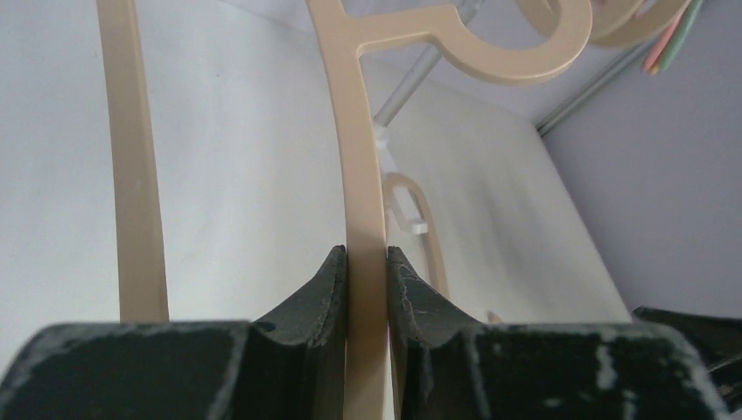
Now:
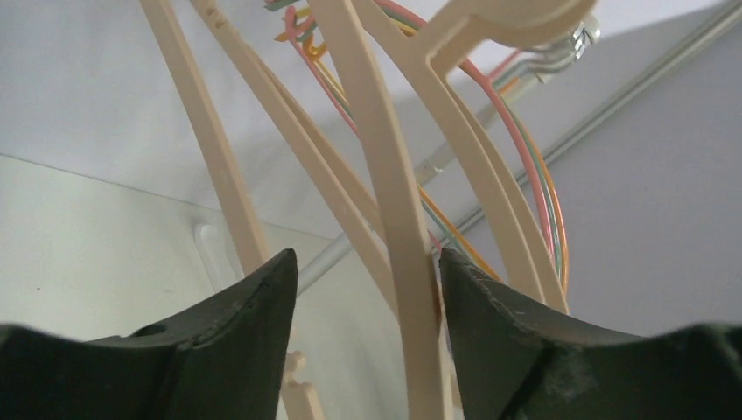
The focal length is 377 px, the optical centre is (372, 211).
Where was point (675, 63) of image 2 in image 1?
out of view
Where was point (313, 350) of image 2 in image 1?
[431, 167]
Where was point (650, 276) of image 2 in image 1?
out of view
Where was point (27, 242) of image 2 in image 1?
[207, 48]
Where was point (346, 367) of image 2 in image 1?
[463, 188]
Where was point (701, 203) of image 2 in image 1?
out of view
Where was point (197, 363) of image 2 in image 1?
on the gripper
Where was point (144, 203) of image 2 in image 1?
[285, 34]
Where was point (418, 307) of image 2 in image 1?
moved
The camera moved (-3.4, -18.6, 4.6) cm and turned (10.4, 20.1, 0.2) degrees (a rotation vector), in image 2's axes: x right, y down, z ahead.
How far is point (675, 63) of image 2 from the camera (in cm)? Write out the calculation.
In image 1: out of view, so can't triangulate
Depth by eye ≈ 78.8 cm
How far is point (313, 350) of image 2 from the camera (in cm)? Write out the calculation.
In image 1: (431, 167)
Lens distortion: small
With the camera's turn undone = (431, 167) rotated by (-10.4, -20.1, -0.2) degrees = (297, 236)
Shift in y = 236 - 350 = -114 px
Pixels from centre = 236 - 211 = 25 px
Depth = (focal length · move down - pixels from centre · move ahead) / shift = (377 · (-18.6) - 25 · 4.6) / (-114) = (-7012.2 - 115) / (-114) = -7127.2 / (-114) = 62.5 cm
